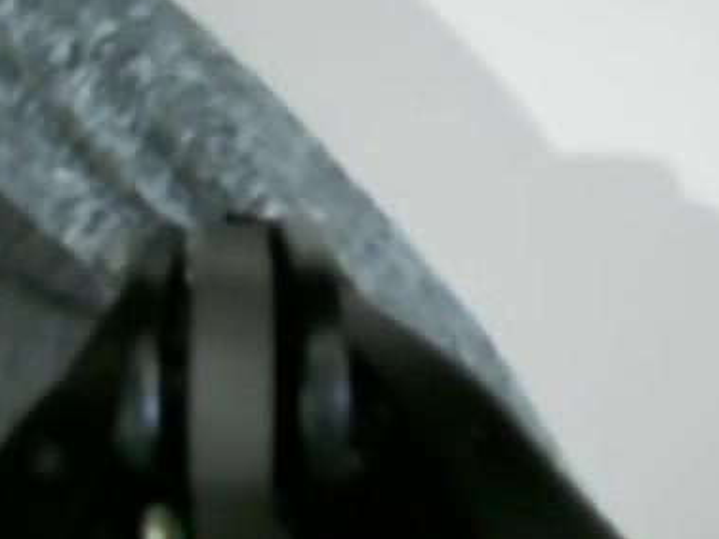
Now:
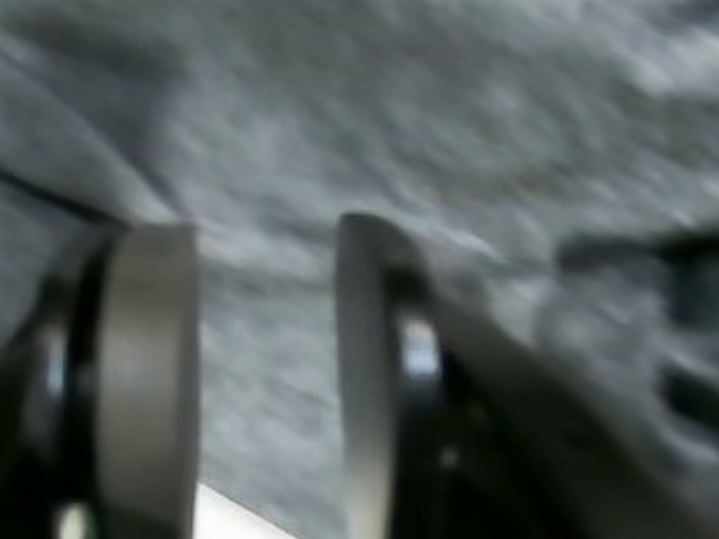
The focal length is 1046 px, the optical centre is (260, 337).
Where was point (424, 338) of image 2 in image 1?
on the gripper
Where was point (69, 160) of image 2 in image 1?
out of view
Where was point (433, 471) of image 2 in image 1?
on the gripper
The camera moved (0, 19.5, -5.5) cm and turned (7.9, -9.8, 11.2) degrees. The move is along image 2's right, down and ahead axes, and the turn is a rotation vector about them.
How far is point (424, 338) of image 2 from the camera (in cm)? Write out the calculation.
Match in image 1: it moves with the camera, so can't triangulate
Depth ~ 9.2 cm
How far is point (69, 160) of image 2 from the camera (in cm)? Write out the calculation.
Match in image 1: out of view, so can't triangulate
Depth ~ 29.5 cm
